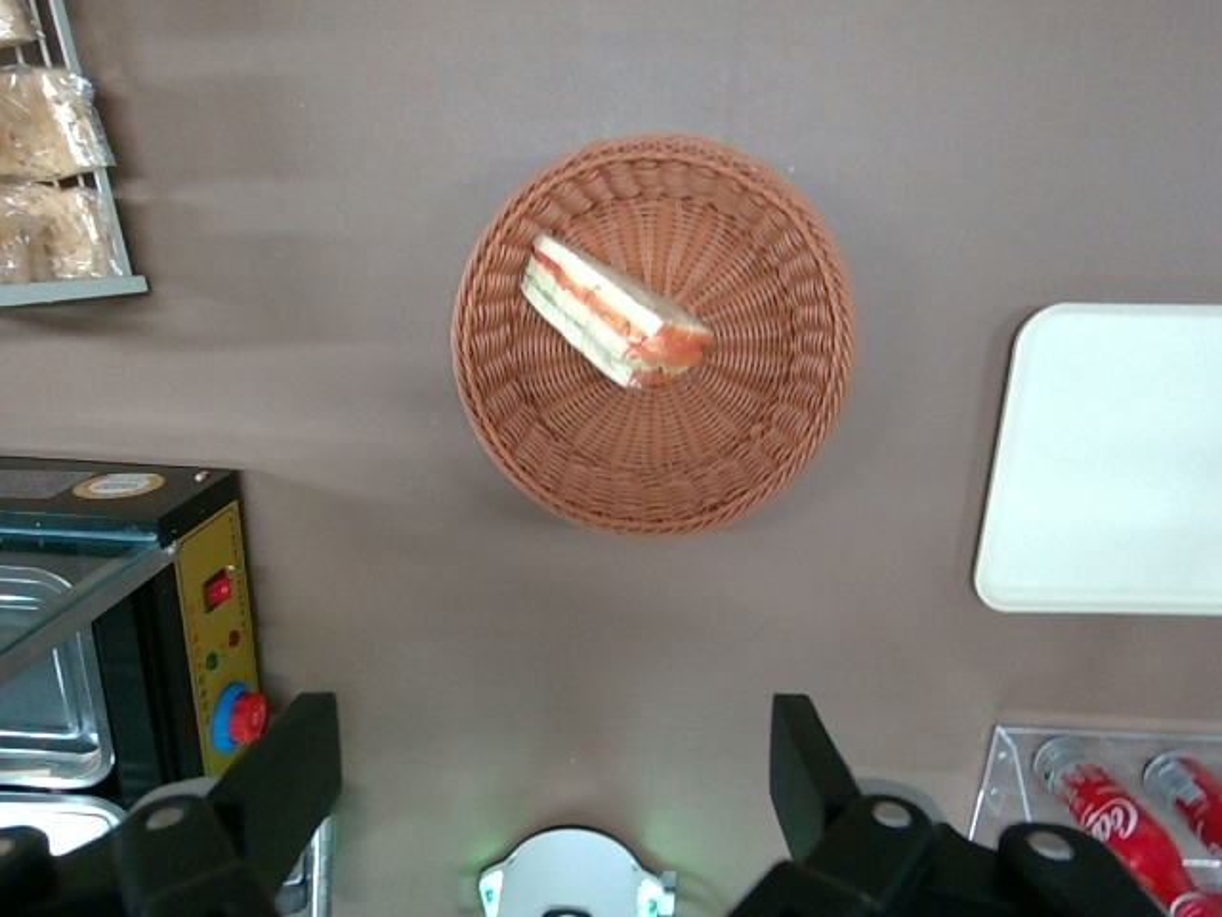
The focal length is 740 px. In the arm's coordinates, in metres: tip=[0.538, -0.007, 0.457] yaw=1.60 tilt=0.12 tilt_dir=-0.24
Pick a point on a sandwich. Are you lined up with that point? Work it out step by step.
Sandwich: pixel (613, 316)
Going straight down, the gripper lands at: (615, 374)
Offset right in the picture ≈ 0.003 m
Offset up in the picture ≈ 0.056 m
Picture right, in the arm's axes = (cos(yaw), sin(yaw)) = (cos(1.60), sin(1.60)) = (-0.029, 1.000)
Picture up, in the arm's axes = (-sin(yaw), cos(yaw)) = (-1.000, -0.029)
Move = offset right × picture right + offset up × picture up = 0.003 × (-0.029, 1.000) + 0.056 × (-1.000, -0.029) = (-0.056, 0.001) m
New position = tip + move = (0.538, -0.007) + (-0.056, 0.001) = (0.482, -0.006) m
Distance to move = √((-0.056)² + 0.001²) = 0.056 m
Lined up (within 0.02 m)? 0.056 ≥ 0.02, so no
